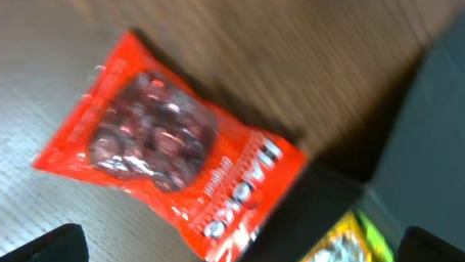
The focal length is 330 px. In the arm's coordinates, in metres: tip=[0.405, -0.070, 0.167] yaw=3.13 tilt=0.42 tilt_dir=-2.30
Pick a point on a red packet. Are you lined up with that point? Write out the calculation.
Red packet: pixel (147, 141)
Spot straight below the gripper: (179, 146)
Error right in the image ≈ -0.022 m
Error up in the image ≈ 0.003 m
Image right, in the arm's axes = (cos(yaw), sin(yaw)) = (cos(3.13), sin(3.13)) = (-1.000, 0.012)
Image up, in the arm's axes = (-sin(yaw), cos(yaw)) = (-0.012, -1.000)
Move = error right × image right + error up × image up = -0.022 × (-1.000, 0.012) + 0.003 × (-0.012, -1.000) = (0.022, -0.003) m
Target = tip + move = (0.405, -0.070) + (0.022, -0.003) = (0.427, -0.073) m
Distance to move = √(0.022² + (-0.003)²) = 0.022 m
Lined up (within 0.02 m)? 0.022 ≥ 0.02, so no
